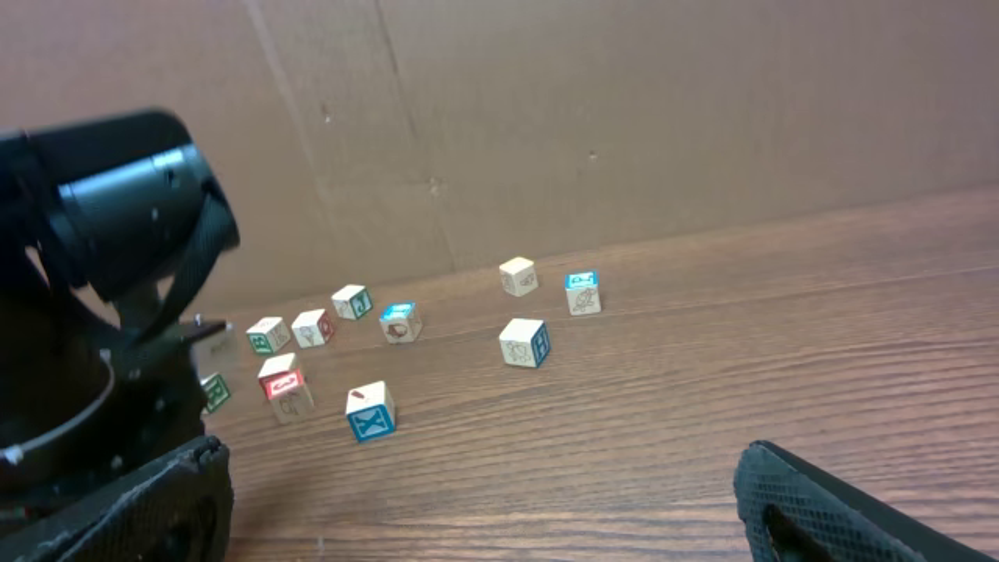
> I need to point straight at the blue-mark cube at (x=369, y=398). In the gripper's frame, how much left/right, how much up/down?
left: 101 mm, then down: 179 mm
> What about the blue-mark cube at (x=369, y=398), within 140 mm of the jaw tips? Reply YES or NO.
NO
